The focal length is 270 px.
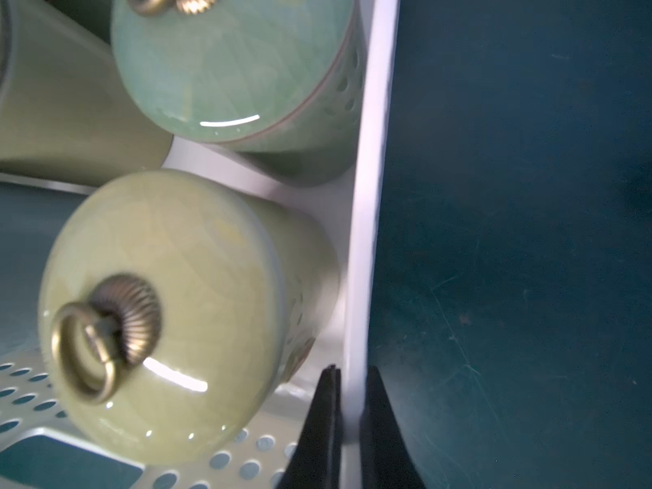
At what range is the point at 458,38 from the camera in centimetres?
14.1

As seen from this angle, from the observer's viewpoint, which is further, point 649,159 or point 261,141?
point 649,159

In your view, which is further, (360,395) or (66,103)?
(66,103)

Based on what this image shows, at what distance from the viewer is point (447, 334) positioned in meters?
0.142

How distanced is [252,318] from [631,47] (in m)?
0.204

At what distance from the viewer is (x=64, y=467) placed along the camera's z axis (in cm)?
19.4

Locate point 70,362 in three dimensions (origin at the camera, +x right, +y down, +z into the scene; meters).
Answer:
(-0.064, 0.028, 0.073)

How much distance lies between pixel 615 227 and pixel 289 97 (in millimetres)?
159

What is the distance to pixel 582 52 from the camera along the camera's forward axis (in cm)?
12.7

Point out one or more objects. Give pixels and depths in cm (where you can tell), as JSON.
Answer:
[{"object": "basket", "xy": [363, 211]}, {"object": "yellow tea canister", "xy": [166, 313], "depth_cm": 6.9}]

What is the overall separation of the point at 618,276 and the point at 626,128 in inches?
2.61

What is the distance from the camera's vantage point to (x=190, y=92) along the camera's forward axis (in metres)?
0.076

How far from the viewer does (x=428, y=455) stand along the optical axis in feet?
0.473

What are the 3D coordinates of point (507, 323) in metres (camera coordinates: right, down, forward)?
(0.092, 0.037, 0.135)

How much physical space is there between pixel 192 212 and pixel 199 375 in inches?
1.49

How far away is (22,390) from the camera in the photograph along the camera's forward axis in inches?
6.22

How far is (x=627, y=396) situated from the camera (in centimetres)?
12.4
